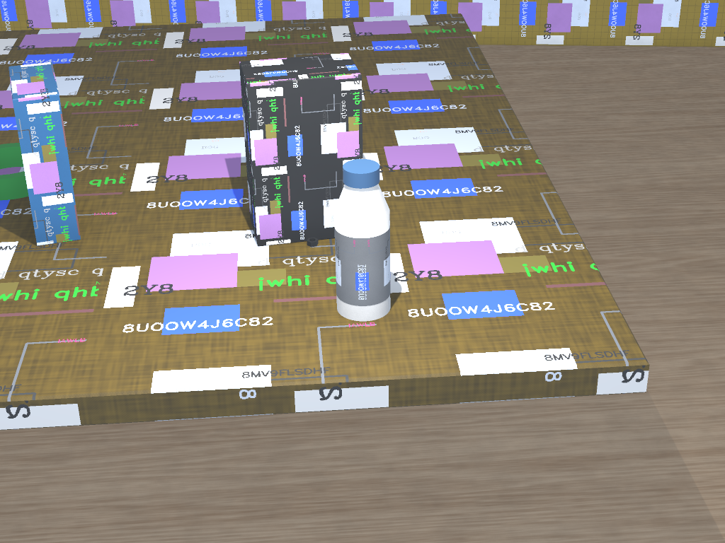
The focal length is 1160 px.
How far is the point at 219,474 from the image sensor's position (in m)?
2.171

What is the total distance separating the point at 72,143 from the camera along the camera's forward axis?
4.400 ft

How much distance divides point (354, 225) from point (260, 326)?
121mm

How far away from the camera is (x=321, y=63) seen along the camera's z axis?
3.527 ft

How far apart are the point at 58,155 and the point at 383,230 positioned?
33.5cm

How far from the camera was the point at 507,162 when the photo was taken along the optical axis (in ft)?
4.185

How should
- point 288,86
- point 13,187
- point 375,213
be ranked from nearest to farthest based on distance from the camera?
1. point 375,213
2. point 288,86
3. point 13,187

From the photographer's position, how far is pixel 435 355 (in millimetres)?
937

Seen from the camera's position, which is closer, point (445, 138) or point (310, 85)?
point (310, 85)

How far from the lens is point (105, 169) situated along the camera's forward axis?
1276 mm

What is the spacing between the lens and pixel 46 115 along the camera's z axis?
106.0cm

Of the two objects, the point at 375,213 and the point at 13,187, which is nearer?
the point at 375,213

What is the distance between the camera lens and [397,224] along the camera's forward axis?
1146 mm

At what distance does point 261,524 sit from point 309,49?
871 mm

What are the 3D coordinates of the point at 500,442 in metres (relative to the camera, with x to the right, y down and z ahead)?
(0.267, 0.330, 2.243)

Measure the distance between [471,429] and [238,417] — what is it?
1.530 ft

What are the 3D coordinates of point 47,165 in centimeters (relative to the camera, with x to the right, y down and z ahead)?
(-29.4, -9.9, 108.2)
